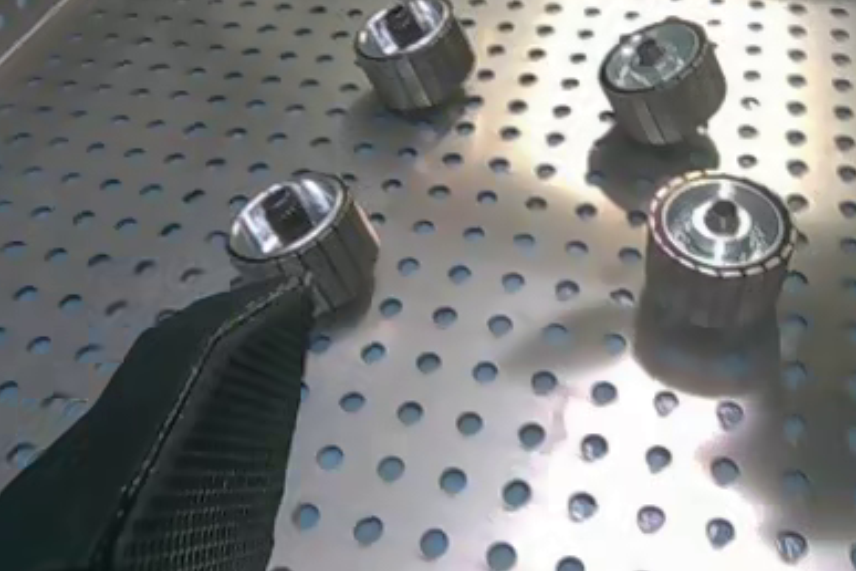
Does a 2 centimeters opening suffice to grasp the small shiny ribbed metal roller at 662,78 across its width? No
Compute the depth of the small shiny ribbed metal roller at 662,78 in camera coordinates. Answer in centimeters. 25.1
